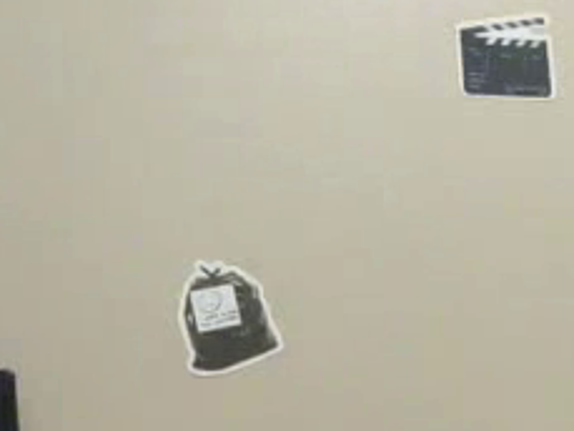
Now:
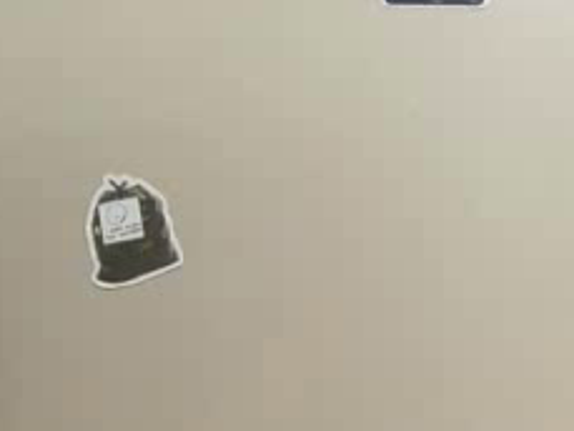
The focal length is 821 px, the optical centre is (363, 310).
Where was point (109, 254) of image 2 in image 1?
[204, 341]
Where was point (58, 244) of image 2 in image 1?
[149, 332]
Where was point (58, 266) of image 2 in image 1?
[150, 354]
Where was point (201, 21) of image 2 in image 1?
[285, 116]
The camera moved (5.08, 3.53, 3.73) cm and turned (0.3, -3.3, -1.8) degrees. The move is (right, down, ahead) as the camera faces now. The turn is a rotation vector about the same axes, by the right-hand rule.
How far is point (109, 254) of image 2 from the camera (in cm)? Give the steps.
Same point in image 1: (204, 341)
Lens distortion: too large to triangulate
Depth by eye ≈ 28.9 cm
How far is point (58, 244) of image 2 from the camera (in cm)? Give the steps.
Same point in image 1: (149, 332)
Lens distortion: too large to triangulate
Depth by eye ≈ 28.9 cm
